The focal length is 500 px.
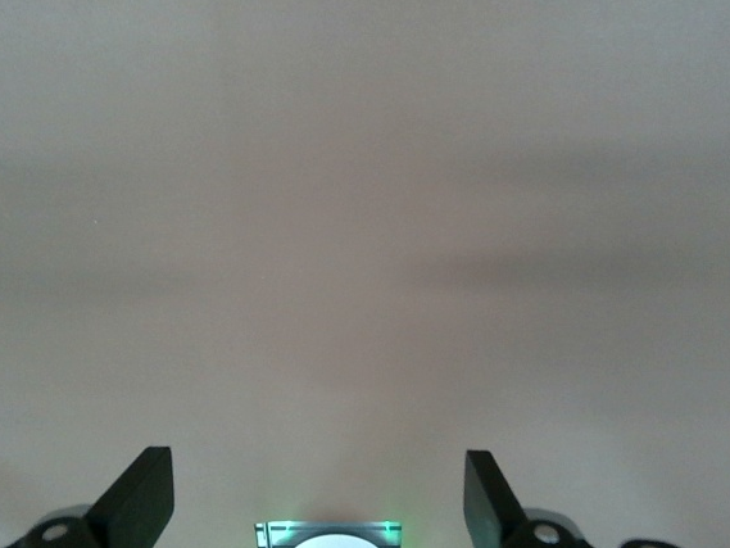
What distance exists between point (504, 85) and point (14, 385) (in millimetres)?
607

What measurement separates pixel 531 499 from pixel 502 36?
1.772ft

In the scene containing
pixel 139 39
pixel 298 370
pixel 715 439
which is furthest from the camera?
pixel 715 439

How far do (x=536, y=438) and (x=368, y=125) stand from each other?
411mm

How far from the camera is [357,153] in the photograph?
0.45m

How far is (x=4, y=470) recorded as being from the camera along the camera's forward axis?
23.69 inches

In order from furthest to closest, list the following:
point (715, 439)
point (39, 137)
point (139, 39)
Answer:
point (715, 439) > point (39, 137) > point (139, 39)

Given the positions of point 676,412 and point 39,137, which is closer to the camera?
point 39,137

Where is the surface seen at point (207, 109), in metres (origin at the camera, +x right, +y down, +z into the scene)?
(-0.139, -0.145, 0.435)

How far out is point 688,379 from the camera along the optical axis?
55.6cm

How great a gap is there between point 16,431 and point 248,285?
1.159 feet

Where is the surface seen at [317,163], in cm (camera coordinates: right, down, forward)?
(-4.4, -10.1, 45.6)

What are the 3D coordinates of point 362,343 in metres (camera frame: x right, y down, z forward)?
(-0.003, 0.074, 0.533)

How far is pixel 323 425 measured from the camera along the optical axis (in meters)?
0.58

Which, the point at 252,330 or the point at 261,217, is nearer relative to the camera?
the point at 261,217

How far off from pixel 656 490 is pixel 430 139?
0.53 m

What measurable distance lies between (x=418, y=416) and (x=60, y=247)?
421mm

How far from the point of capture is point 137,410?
56.7cm

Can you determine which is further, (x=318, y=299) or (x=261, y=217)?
(x=318, y=299)

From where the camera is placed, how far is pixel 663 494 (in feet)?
2.06

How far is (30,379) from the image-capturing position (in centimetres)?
54.8

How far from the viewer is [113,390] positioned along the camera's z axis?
0.56 m

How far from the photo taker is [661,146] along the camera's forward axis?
0.45 m
